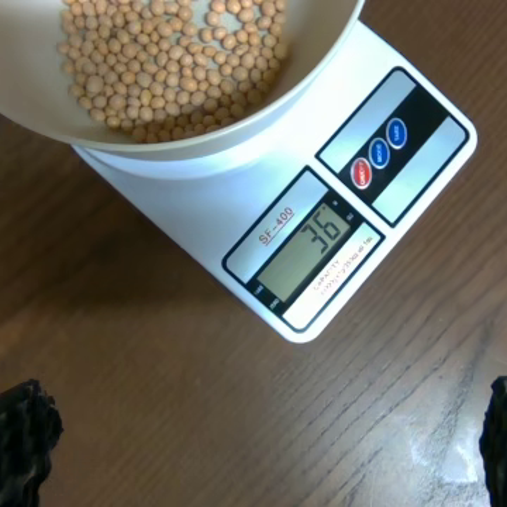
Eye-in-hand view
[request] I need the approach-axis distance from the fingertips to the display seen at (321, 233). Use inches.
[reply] Measured along the approach axis, the fingertips are short of the display seen at (321, 233) by 5.8in.
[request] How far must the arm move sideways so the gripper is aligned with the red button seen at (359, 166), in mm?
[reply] With respect to the gripper tips, the lateral displacement of the red button seen at (359, 166) is 45mm to the right.
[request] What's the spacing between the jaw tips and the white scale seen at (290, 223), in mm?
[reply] The distance separating the white scale seen at (290, 223) from the fingertips is 150mm.
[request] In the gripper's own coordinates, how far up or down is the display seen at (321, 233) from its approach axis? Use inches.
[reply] The TCP, moving up or down in the end effector's frame to center on the display seen at (321, 233), needs to go 0.9in down.
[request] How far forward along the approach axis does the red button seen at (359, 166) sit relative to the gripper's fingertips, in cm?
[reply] Depth-wise, along the approach, the red button seen at (359, 166) lies in front of the fingers by 16.7cm.
